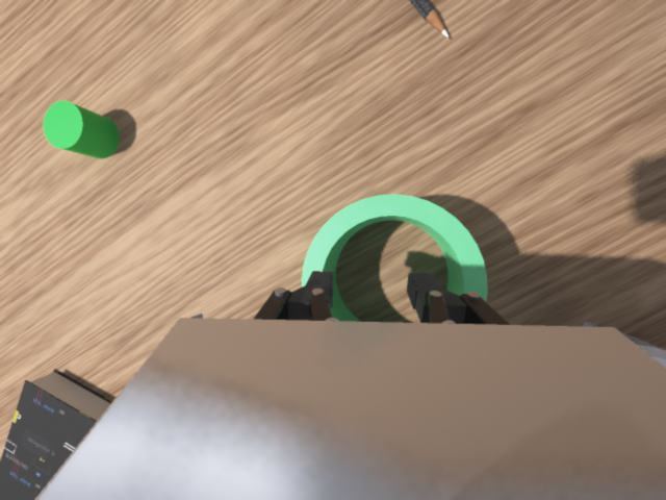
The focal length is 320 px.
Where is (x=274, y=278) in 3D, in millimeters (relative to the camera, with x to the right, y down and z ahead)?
(-43, 21, 236)

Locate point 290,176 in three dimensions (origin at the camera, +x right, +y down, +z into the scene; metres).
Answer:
(-0.030, -0.053, 0.231)

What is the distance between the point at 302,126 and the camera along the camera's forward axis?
228 mm

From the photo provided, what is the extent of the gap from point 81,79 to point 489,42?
306 millimetres

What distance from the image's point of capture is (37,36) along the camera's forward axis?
0.867ft

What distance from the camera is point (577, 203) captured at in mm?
199

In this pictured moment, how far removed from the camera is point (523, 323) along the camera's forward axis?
207mm

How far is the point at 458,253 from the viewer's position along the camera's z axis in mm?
167

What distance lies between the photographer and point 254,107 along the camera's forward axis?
233mm

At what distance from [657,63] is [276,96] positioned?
0.234 m

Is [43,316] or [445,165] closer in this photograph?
[445,165]

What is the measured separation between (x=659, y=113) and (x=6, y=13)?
1.593 ft

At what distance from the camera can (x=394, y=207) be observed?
171 mm

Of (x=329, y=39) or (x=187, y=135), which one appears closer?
(x=329, y=39)

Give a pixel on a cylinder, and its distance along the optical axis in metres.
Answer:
(80, 130), 0.225 metres

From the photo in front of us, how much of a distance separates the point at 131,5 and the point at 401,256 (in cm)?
28.0

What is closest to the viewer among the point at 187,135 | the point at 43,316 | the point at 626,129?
the point at 626,129

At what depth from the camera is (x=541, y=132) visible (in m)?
0.201
